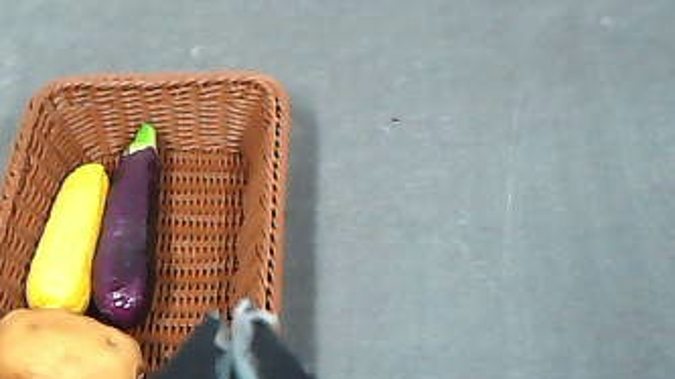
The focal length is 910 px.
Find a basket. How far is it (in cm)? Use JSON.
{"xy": [203, 213], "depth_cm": 65.5}
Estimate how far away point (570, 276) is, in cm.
60.5
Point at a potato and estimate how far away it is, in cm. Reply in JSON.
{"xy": [63, 361], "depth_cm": 51.3}
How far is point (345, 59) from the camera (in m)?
0.768
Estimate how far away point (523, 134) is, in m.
0.695
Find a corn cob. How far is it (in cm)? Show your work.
Location: (67, 238)
Edges: (43, 231), (99, 241)
Apparent size = √((99 - 43)² + (241 - 231)²) = 57 px
Physical size ≈ 3.7 cm
Depth = focal length × physical size / apparent size = 910 × 3.7 / 57 = 59.1 cm
